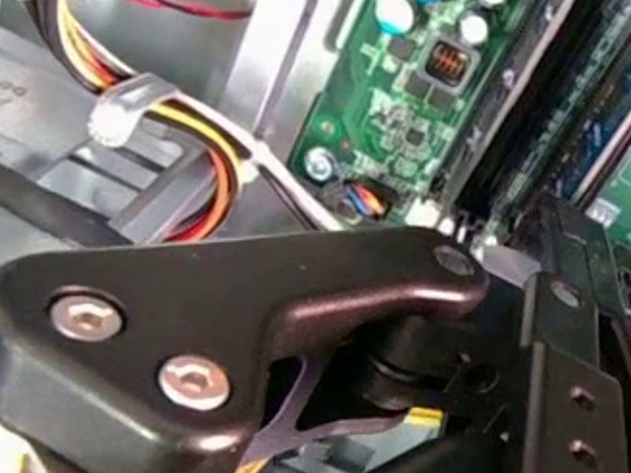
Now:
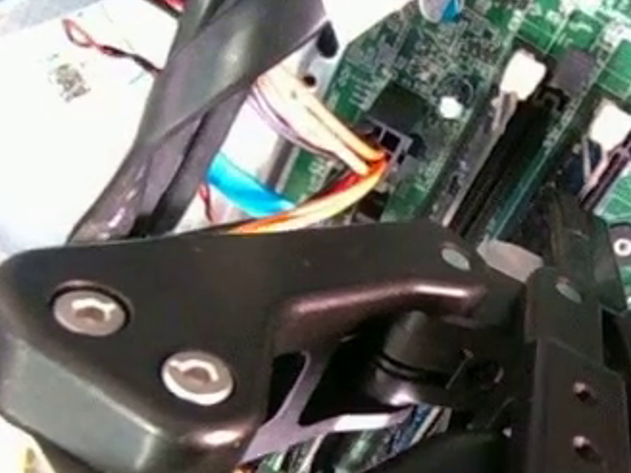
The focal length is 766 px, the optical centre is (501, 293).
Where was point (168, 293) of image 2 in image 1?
on the gripper
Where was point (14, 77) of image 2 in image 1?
out of view
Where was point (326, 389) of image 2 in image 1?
on the gripper
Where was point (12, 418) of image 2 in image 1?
on the gripper
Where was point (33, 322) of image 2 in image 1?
on the gripper
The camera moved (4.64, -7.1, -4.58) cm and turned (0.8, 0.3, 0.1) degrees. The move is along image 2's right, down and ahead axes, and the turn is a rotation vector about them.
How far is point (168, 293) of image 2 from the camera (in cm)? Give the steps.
In image 1: it moves with the camera, so can't triangulate
Depth by eye ~ 8.4 cm
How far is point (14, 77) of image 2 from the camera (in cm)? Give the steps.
In image 1: out of view, so can't triangulate
Depth by eye ~ 19.5 cm
